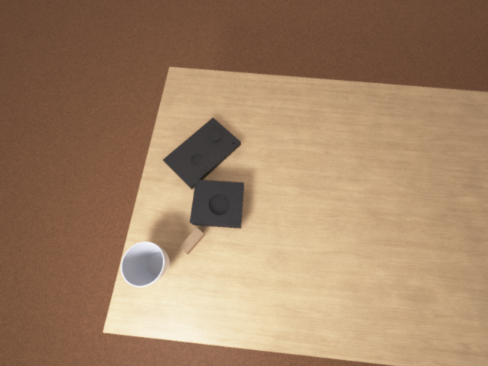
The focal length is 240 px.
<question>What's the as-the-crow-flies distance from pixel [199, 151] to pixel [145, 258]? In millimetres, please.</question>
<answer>302 mm.</answer>
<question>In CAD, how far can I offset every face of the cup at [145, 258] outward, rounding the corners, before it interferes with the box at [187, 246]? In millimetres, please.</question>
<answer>30 mm.</answer>
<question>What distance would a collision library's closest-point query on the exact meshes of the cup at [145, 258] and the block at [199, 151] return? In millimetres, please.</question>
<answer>162 mm.</answer>
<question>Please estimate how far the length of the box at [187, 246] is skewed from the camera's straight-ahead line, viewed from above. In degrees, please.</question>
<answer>40 degrees.</answer>
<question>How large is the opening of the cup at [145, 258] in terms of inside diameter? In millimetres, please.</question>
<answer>85 mm.</answer>
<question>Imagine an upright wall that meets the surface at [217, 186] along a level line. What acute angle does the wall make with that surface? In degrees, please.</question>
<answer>90 degrees.</answer>
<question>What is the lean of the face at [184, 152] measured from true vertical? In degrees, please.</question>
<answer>90 degrees.</answer>
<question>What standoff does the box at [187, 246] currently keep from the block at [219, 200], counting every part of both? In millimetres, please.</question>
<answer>6 mm.</answer>
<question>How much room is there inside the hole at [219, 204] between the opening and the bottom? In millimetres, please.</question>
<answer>10 mm.</answer>
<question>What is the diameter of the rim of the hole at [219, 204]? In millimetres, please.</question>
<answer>52 mm.</answer>
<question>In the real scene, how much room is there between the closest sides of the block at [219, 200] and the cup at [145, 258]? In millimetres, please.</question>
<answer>82 mm.</answer>
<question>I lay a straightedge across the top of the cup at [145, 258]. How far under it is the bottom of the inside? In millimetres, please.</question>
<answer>87 mm.</answer>
